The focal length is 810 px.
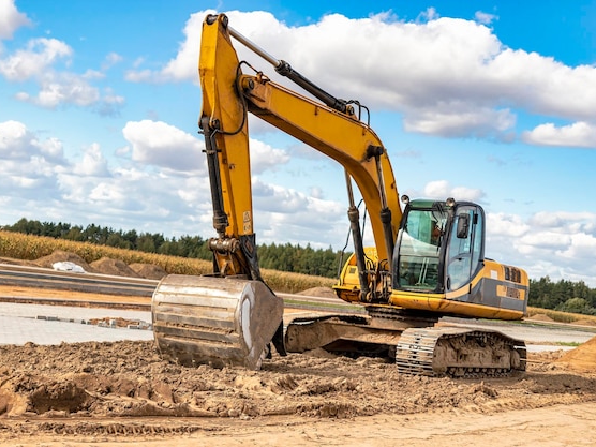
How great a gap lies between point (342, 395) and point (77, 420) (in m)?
3.81

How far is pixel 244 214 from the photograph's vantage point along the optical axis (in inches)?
452

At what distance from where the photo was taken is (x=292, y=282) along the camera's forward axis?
176ft

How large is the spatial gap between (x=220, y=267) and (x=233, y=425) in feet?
12.5

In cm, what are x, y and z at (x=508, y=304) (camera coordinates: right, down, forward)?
(405, 157, 1546)

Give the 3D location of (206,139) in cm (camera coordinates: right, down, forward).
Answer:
(-127, -116, 1118)

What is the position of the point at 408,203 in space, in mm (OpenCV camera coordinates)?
(1977, -363, 14336)

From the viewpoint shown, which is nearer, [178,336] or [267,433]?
[267,433]

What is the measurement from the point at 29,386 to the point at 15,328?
7725 millimetres

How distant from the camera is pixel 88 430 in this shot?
23.1 feet

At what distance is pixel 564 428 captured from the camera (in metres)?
9.94

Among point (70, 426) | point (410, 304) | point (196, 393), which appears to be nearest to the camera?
point (70, 426)

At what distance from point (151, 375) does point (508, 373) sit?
7.79m

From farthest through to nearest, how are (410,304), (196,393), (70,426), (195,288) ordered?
(410,304) → (195,288) → (196,393) → (70,426)

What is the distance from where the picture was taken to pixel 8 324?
15.9m

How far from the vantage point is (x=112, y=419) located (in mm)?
7671

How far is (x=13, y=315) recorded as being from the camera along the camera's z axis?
1788 cm

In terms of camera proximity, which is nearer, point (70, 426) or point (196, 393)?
point (70, 426)

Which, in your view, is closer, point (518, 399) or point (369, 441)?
point (369, 441)

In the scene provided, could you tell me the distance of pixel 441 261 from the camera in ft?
44.8

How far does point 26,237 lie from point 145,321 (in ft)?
98.5

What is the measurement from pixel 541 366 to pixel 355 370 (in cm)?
738

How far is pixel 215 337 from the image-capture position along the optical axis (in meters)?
10.6
